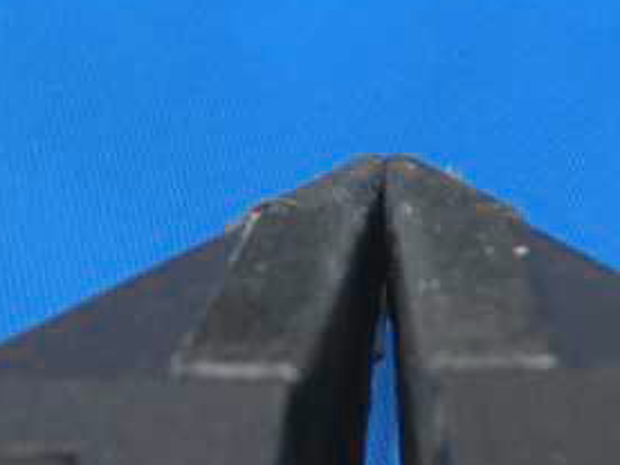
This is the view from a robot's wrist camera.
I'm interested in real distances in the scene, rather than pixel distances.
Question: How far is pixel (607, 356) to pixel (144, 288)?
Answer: 0.035 meters

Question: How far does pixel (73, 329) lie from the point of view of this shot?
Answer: 0.102 meters

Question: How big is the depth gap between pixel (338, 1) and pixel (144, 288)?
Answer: 0.214 meters

